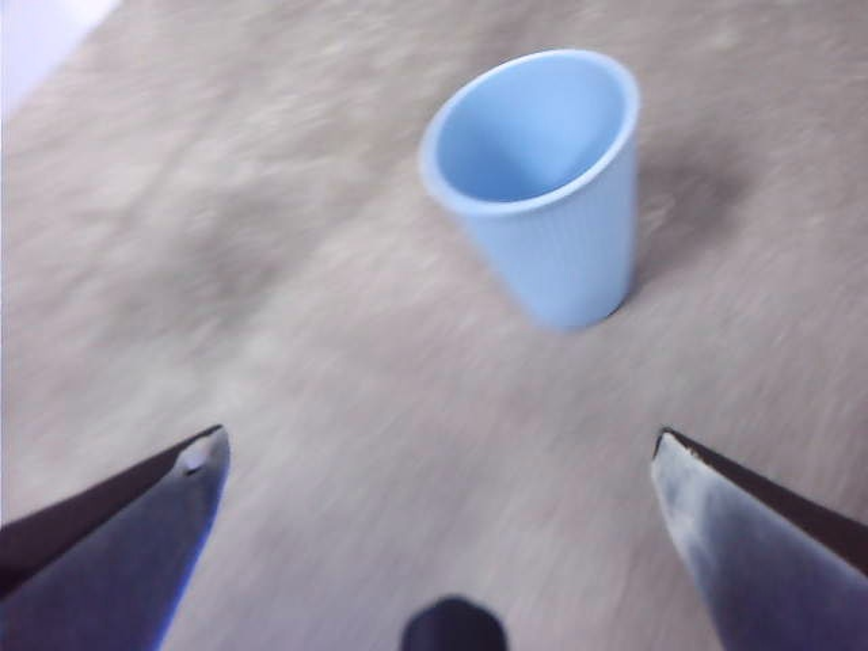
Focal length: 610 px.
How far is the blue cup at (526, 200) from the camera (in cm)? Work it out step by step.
Actual size ≈ 11.0 cm
Edge pixels: (523, 305), (532, 55)
Size in pixels = √((532 − 523)² + (305 − 55)²) = 250 px
Depth = focal length × actual size ÷ size in pixels = 610 × 11.0 ÷ 250 = 26.8 cm
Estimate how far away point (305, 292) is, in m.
0.387
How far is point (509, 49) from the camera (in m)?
0.443
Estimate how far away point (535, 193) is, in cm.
30.0
